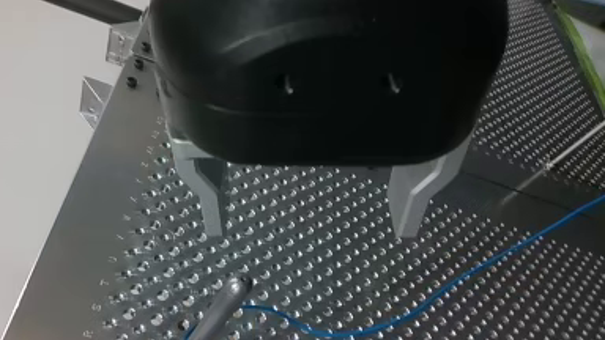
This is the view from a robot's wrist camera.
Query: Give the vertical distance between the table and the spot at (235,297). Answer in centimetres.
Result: 15.0
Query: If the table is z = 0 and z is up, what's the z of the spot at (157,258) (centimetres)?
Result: 0.0
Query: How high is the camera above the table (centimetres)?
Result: 34.7
